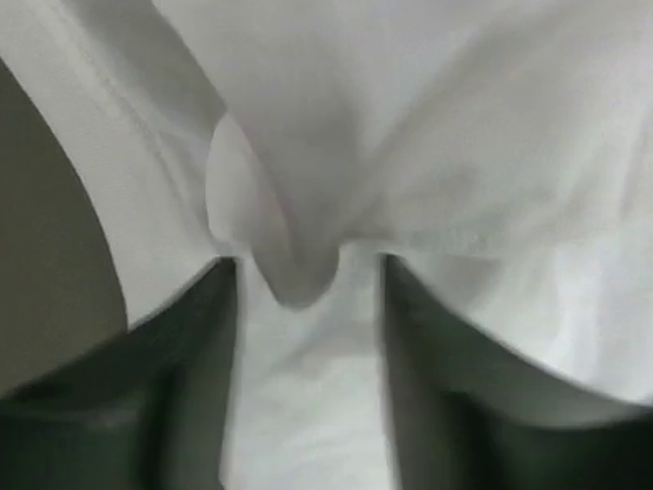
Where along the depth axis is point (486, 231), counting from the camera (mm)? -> 147 mm
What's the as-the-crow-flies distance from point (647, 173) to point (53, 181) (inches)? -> 5.4 in
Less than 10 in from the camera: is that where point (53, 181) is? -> yes
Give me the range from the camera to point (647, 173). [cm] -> 13.9 cm
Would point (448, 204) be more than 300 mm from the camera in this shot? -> no
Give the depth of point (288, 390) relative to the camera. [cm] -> 18.0 cm
